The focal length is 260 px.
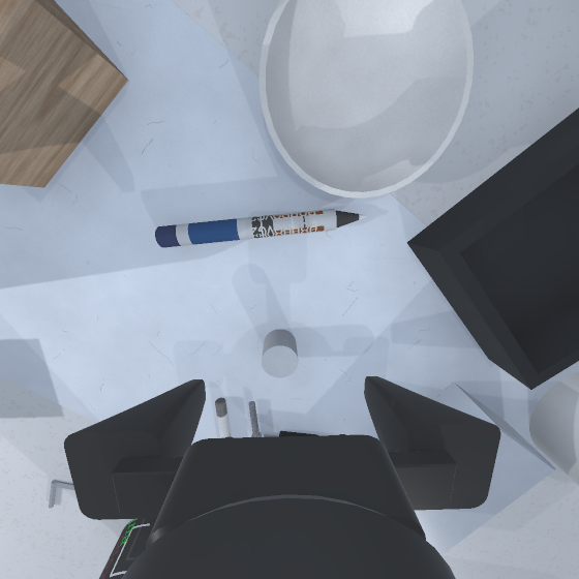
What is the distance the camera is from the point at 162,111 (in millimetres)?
140

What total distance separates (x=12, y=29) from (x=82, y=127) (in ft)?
0.178

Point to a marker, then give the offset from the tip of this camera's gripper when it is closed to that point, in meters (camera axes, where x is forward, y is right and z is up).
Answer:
[253,227], offset (0.014, -0.018, 0.085)

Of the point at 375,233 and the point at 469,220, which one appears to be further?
the point at 375,233

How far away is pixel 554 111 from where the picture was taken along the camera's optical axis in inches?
5.79

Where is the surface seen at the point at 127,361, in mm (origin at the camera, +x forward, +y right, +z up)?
(184, -113, -50)

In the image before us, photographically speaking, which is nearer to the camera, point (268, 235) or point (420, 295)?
point (268, 235)

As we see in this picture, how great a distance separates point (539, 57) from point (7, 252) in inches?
12.58

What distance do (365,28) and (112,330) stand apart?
0.739ft

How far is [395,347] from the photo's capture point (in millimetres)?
188

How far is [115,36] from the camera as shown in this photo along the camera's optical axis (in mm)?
131

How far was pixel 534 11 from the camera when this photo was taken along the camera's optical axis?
13.4 centimetres

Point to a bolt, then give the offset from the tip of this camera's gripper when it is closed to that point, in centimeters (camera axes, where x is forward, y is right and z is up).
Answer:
(254, 420), offset (6.1, -2.4, -4.7)

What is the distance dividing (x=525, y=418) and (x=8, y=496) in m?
0.426

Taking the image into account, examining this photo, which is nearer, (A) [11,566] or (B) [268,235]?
(B) [268,235]

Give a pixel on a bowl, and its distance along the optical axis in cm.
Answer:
(365, 89), 13.7 cm

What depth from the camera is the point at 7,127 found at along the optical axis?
107mm

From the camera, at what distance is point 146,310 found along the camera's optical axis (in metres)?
0.173

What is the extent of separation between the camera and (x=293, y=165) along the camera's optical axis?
132 millimetres

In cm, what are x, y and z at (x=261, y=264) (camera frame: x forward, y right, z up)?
(16.7, -1.8, 1.6)

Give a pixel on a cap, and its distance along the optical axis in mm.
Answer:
(279, 354), 160 mm

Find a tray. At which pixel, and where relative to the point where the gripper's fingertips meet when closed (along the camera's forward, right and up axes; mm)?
[516,258], offset (34, 147, 70)
